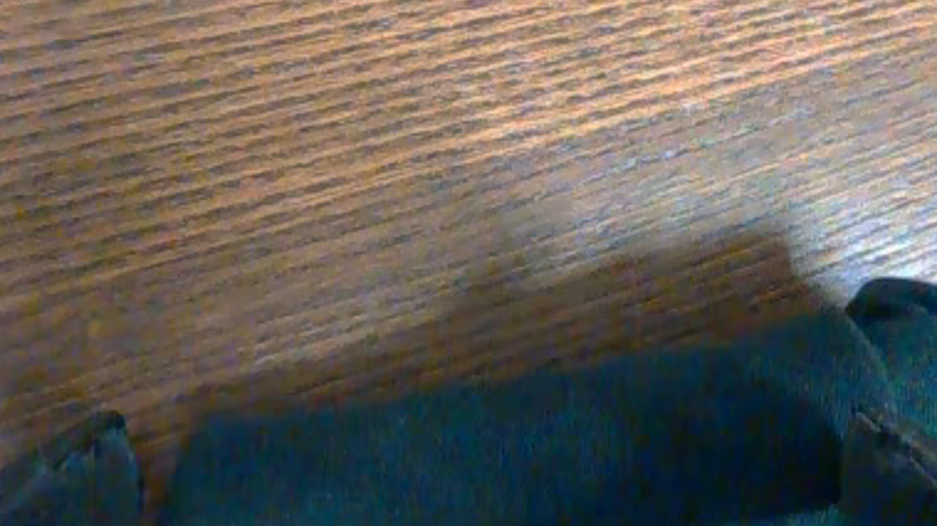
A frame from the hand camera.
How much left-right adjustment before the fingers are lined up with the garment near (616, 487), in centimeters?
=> 1.6 centimeters to the right
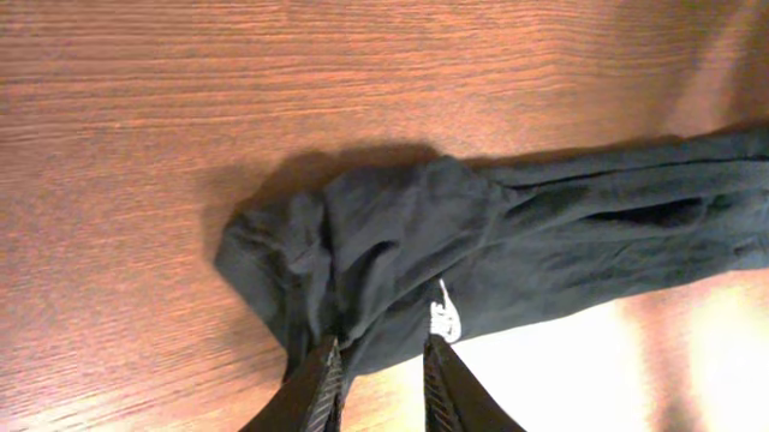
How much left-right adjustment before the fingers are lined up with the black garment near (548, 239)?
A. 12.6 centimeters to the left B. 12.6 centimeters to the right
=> B
